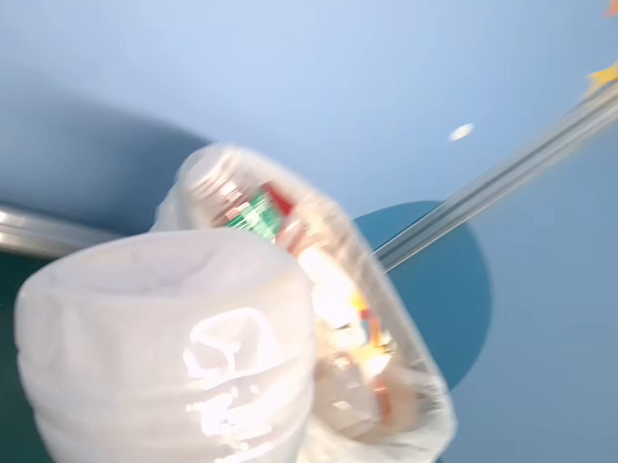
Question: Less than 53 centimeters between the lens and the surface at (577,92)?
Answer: no

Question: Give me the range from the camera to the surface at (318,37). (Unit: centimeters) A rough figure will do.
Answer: 43 centimeters

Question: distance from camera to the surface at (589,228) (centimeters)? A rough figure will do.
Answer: 72 centimeters

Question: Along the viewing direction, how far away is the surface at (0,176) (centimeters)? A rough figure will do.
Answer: 37 centimeters

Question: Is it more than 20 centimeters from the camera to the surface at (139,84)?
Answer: yes

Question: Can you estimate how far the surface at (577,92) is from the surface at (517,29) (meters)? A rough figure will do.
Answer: 0.20 meters

